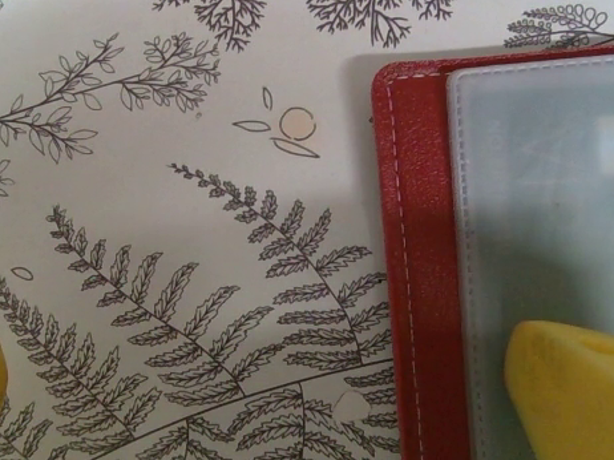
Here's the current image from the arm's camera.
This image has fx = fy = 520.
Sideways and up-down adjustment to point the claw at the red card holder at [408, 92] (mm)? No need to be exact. 28 mm to the right, 41 mm up
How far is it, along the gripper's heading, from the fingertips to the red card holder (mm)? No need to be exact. roughly 24 mm
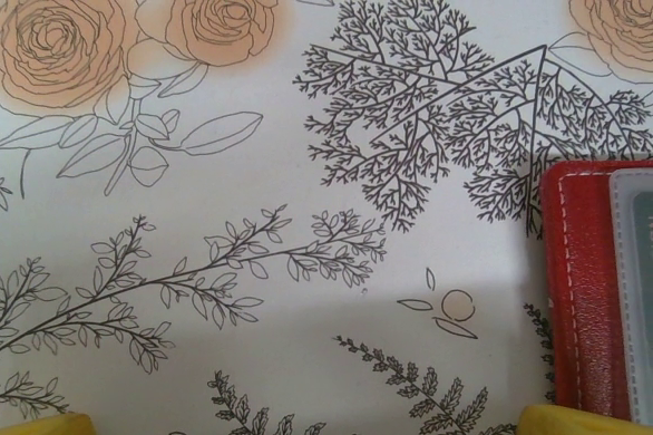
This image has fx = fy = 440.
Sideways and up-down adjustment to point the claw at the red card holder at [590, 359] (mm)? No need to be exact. 58 mm to the right, 16 mm up
